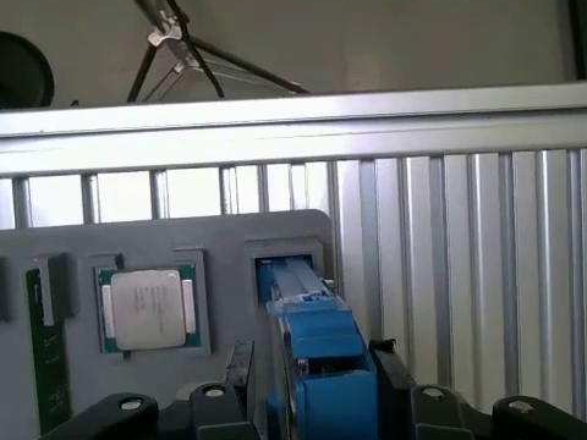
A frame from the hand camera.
Operator: For this image, determine the depth of the disk near <317, 385>.
Robot: Depth: 4.9 in.
Operator: For this image, determine the depth of the point at <49, 197>.
Robot: Depth: 10.6 in.
Operator: For this image, determine the depth of the green memory stick near <44, 344>.
Robot: Depth: 9.7 in.
Operator: For this image, determine the depth of the point at <140, 350>.
Robot: Depth: 10.2 in.
Operator: For this image, determine the depth of the point at <170, 265>.
Robot: Depth: 10.3 in.
Operator: For this image, determine the depth of the point at <97, 29>.
Robot: Depth: 42.5 in.
Operator: 30 in — is the point at <5, 14> closer than that to the camera? Reply YES or NO.
Robot: NO.
Operator: Is the point at <201, 357> nearer the camera than the point at <113, 403>, or is it the reverse?
Robot: Should be the point at <113, 403>.
